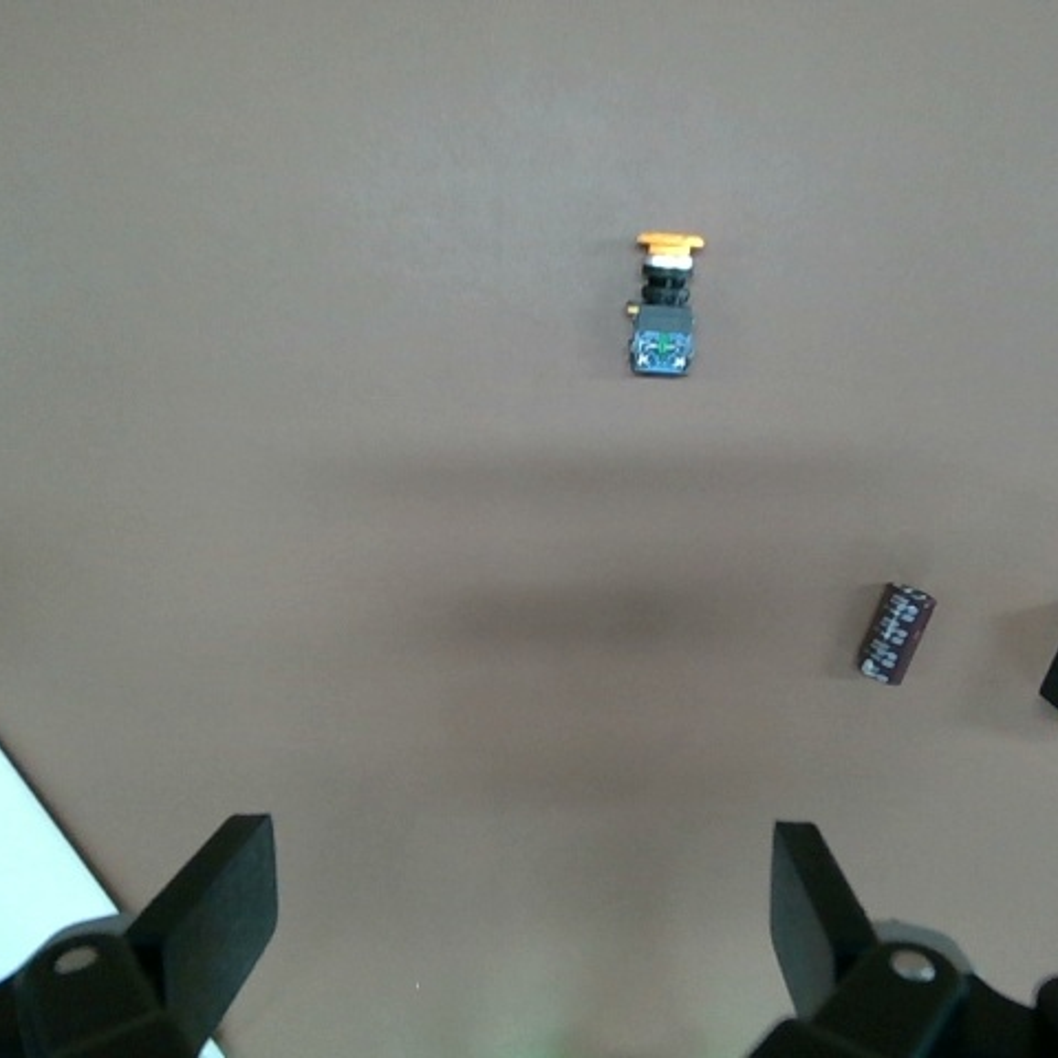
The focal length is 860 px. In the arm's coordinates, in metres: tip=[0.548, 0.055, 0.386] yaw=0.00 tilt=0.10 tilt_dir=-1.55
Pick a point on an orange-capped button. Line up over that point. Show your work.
Orange-capped button: pixel (664, 309)
Going straight down, the gripper lands at: (563, 492)
Error right in the image ~ 0.061 m
Error up in the image ~ 0.113 m
Image right, in the arm's axes = (cos(yaw), sin(yaw)) = (cos(0.00), sin(0.00)) = (1.000, 0.000)
Image up, in the arm's axes = (-sin(yaw), cos(yaw)) = (0.000, 1.000)
Move = error right * image right + error up * image up = 0.061 * (1.000, 0.000) + 0.113 * (0.000, 1.000) = (0.061, 0.113) m
New position = tip + move = (0.548, 0.055) + (0.061, 0.113) = (0.609, 0.168) m
Distance to move = sqrt(0.061**2 + 0.113**2) = 0.128 m
Lined up to begin with (within 0.02 m)? 0.128 >= 0.02, so no
